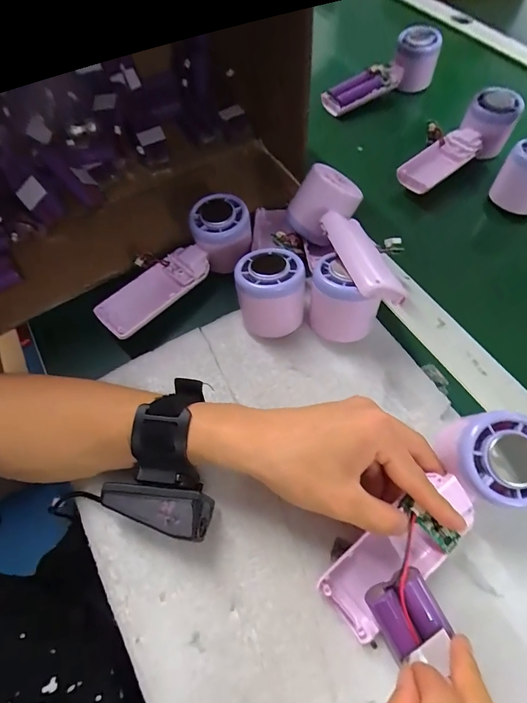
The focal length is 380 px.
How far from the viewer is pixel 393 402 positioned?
1.009ft

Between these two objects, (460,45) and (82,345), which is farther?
(460,45)

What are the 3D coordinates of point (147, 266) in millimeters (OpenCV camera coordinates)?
(-109, -80, 360)

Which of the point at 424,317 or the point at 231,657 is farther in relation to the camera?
the point at 424,317

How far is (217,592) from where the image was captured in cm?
24.8

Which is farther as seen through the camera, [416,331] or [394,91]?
[394,91]

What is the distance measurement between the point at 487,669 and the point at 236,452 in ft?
0.640

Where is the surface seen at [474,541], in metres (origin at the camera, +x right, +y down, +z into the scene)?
(0.142, 0.128, 0.258)

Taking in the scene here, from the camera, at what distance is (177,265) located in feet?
1.178

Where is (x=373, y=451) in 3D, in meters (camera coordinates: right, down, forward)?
(0.064, 0.058, 0.222)

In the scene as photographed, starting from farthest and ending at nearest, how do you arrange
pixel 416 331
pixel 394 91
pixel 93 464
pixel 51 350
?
pixel 394 91 → pixel 51 350 → pixel 416 331 → pixel 93 464

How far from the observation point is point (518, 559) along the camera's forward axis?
25.4 cm

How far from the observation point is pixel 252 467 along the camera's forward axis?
227mm

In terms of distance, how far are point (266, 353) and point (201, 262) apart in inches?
4.14

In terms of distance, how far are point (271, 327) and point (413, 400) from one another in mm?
129

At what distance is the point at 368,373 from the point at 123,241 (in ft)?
1.006

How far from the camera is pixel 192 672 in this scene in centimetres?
22.7

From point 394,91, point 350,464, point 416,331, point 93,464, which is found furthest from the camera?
point 394,91

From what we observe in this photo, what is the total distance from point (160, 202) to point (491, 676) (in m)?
0.507

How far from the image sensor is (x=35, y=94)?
362 millimetres

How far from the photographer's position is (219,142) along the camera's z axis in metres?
0.480

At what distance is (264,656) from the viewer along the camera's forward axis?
9.08 inches

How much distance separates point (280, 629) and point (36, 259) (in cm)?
42.3
